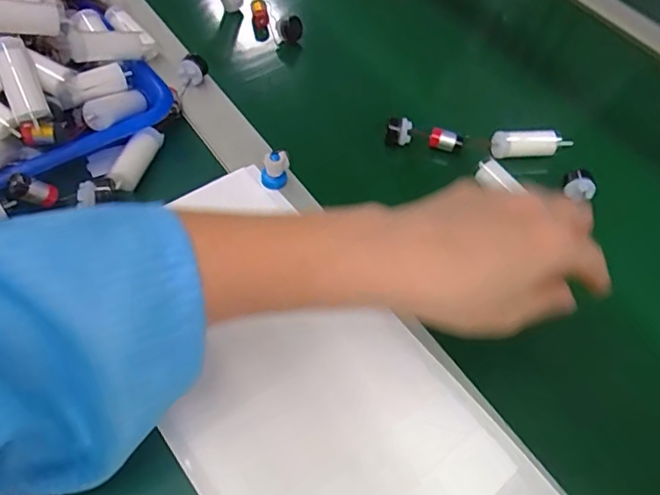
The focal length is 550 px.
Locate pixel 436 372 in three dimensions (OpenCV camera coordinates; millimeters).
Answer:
(61, 72, 314)

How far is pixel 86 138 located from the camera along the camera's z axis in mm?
373

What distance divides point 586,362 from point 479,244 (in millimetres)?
342

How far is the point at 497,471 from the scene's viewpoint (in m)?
0.297

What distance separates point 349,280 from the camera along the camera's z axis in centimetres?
25.0

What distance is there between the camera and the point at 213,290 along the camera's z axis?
25.4 centimetres

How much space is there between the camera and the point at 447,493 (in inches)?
11.30

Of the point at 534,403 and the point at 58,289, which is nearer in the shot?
the point at 58,289

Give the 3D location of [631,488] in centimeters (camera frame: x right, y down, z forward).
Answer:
(26.0, 20.8, 47.2)

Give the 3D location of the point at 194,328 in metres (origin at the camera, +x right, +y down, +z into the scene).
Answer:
(-0.060, 0.036, 0.243)

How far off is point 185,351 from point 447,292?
121 millimetres

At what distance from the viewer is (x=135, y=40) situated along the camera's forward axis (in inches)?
16.24

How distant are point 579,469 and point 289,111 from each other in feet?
1.996

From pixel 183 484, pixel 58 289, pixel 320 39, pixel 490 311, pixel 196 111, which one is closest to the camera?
pixel 58 289

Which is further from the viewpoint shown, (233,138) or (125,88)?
(233,138)

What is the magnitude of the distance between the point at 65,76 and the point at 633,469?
1.809 feet

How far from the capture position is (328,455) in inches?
11.40

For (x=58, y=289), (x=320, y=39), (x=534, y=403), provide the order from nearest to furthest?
(x=58, y=289), (x=534, y=403), (x=320, y=39)

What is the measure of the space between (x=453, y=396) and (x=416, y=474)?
4.8 cm

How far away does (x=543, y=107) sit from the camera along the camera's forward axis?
2.366 ft

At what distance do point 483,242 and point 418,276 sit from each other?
3.3 centimetres

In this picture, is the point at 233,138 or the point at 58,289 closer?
the point at 58,289

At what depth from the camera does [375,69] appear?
0.809 m
